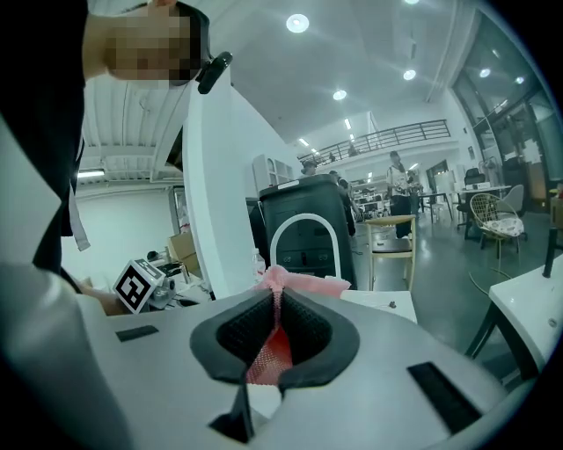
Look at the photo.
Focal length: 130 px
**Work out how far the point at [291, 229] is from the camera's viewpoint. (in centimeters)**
83.8

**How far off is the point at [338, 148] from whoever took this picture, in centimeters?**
508.6

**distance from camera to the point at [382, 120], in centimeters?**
392.2

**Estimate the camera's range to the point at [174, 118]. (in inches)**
47.7

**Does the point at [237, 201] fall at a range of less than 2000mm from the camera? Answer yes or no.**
yes

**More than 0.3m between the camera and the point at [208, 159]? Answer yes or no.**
yes

